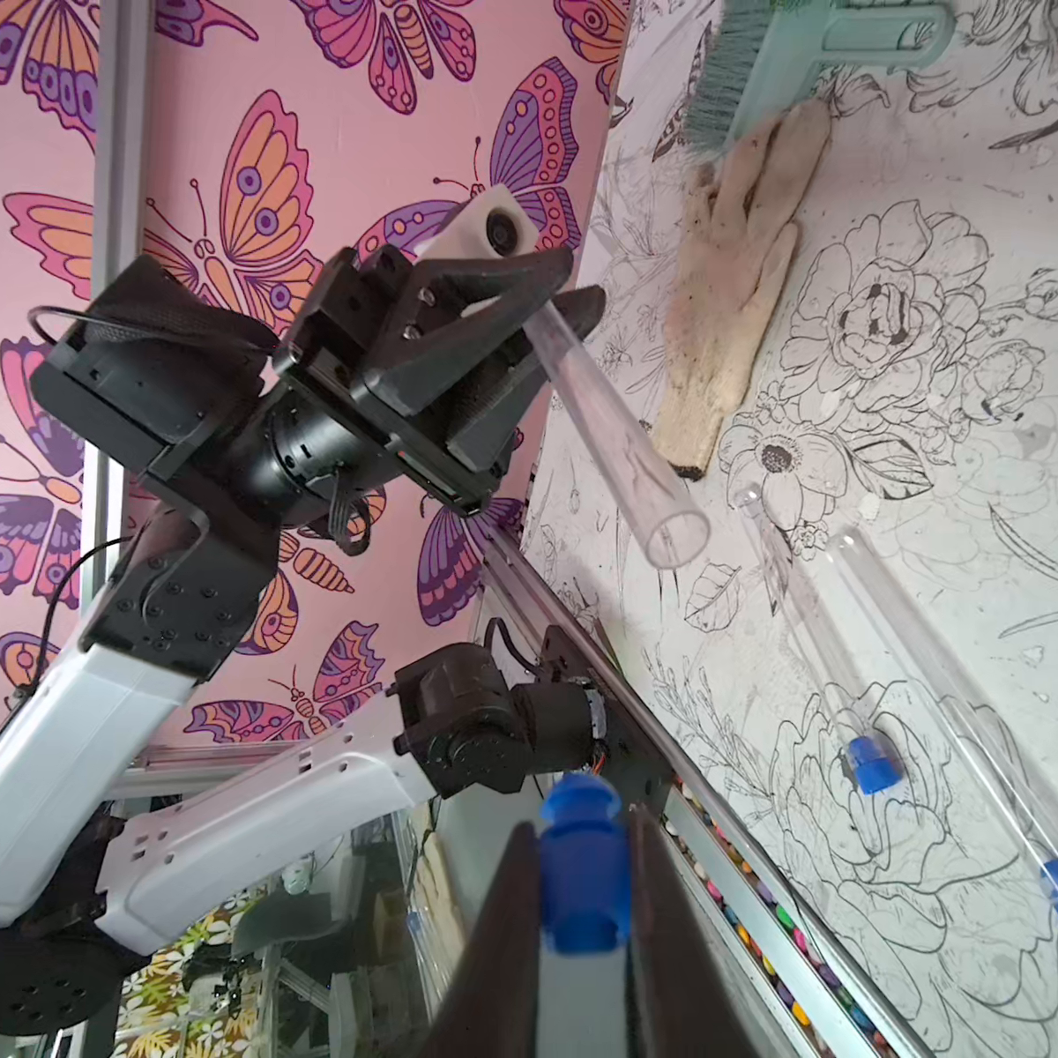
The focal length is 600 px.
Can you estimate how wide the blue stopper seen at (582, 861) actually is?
12 mm
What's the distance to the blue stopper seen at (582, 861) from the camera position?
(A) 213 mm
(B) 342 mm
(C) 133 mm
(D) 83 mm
D
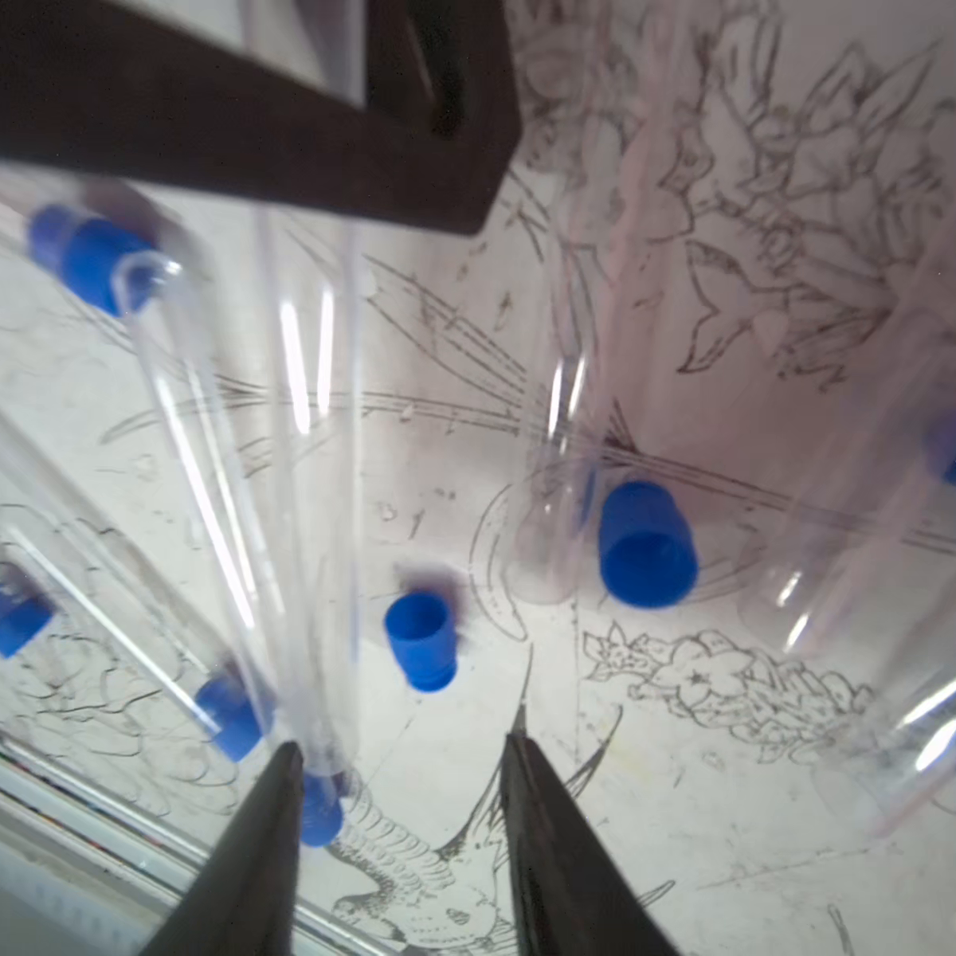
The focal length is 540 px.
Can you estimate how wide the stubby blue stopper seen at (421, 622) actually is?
14 mm
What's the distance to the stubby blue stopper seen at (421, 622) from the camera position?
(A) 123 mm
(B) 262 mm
A
